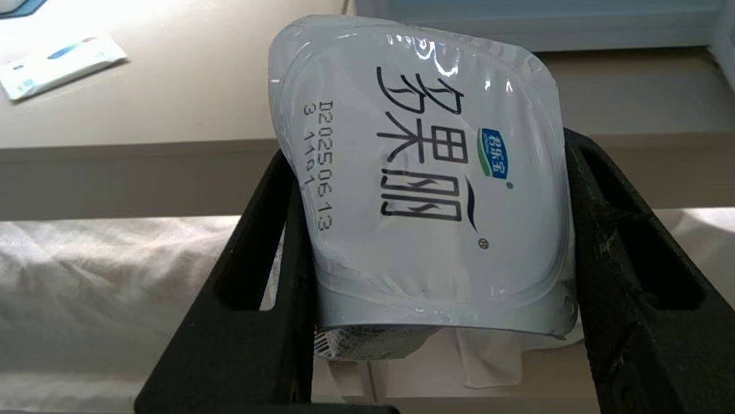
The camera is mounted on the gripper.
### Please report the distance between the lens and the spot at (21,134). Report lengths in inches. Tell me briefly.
About 20.7 inches from the camera.

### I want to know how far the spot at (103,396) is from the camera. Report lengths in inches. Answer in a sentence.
The spot at (103,396) sits about 34.7 inches away.

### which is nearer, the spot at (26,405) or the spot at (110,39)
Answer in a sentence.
The spot at (110,39) is nearer the lens.

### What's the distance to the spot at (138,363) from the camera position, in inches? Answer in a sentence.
The spot at (138,363) sits about 34.6 inches away.

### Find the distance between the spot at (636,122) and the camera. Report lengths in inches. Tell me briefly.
Roughly 18.1 inches from the viewpoint.

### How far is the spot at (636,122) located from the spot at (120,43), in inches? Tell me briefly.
Around 22.6 inches, point to point.

